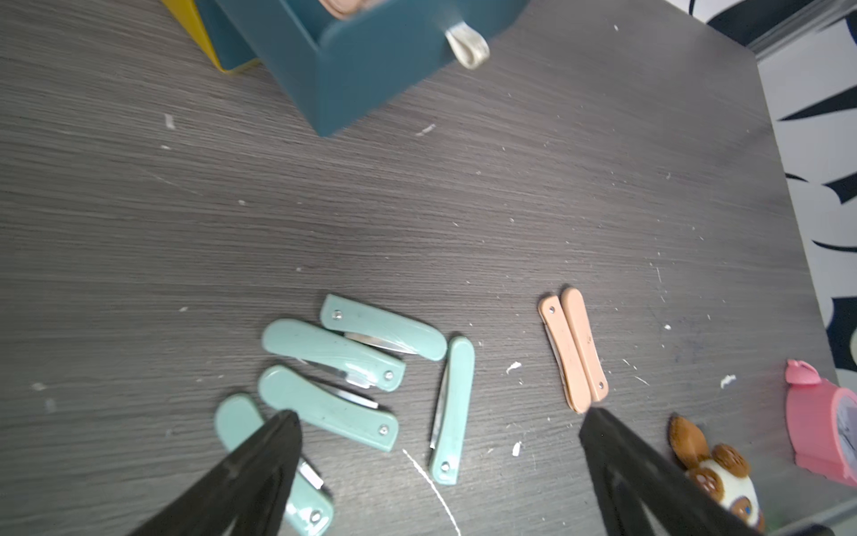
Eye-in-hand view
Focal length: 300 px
How far do the arm's fingertips sit from the lone knife in meters? approximately 0.146 m
Fingertips: closer than 0.24 m to the mint-teal knives? Return a boolean. true
